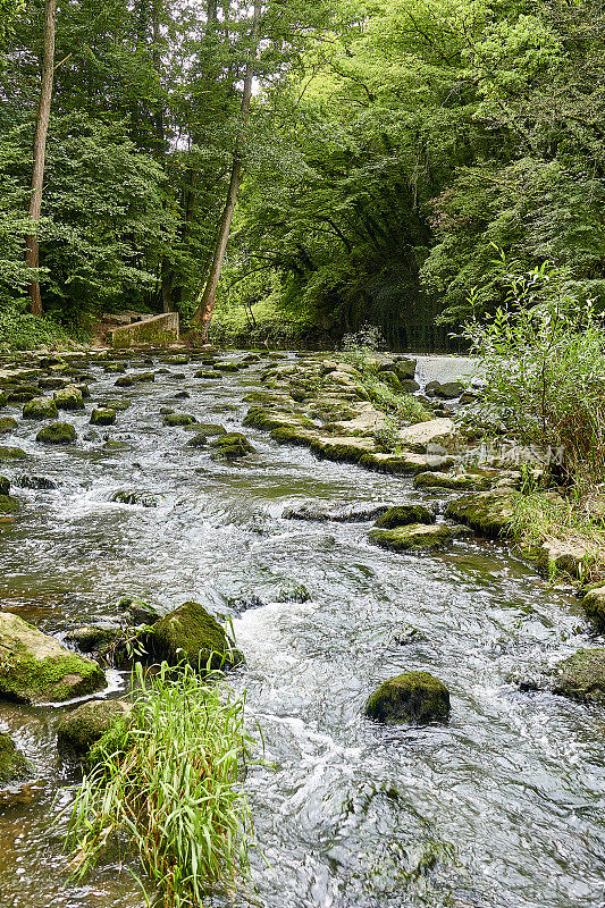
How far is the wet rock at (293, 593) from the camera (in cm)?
460.5
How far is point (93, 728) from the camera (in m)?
2.63
